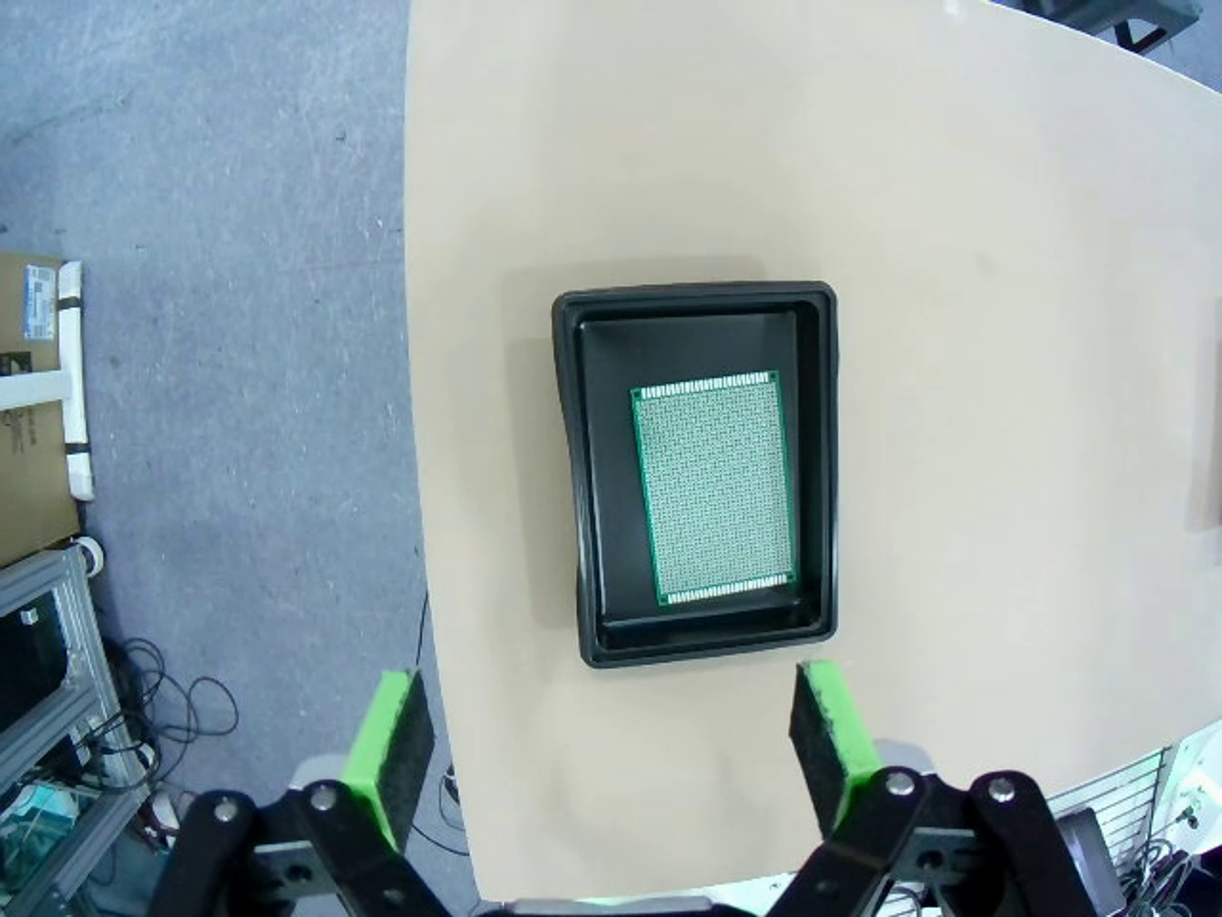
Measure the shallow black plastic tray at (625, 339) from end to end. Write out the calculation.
True size ≈ 18.8 cm
Endpoints: (690, 286), (721, 653)
Size in the image = √((721 − 690)² + (653 − 286)²) = 368 px
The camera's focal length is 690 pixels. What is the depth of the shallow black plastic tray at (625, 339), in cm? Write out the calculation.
Depth = focal length × true size / size in the image = 690 × 18.8 / 368 = 35.2 cm
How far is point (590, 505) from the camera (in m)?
0.331
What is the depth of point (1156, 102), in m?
0.351
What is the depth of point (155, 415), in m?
1.139
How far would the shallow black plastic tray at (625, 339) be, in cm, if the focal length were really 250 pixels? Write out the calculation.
Depth = focal length × true size / size in the image = 250 × 18.8 / 368 = 12.8 cm
